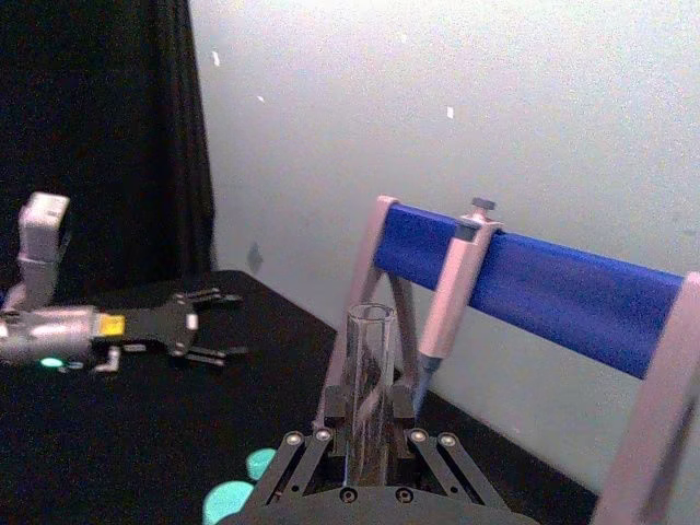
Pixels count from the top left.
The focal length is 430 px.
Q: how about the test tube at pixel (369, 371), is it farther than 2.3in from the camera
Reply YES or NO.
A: YES
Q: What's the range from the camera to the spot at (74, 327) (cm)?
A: The camera is 41.4cm from the spot at (74, 327).
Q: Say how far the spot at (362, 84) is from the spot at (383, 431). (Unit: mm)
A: The distance is about 548mm.
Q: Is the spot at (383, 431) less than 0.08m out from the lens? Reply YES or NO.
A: NO
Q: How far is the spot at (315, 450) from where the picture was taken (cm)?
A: Maybe 12.8cm.
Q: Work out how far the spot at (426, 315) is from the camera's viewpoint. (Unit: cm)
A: It's roughly 58.4cm from the lens.
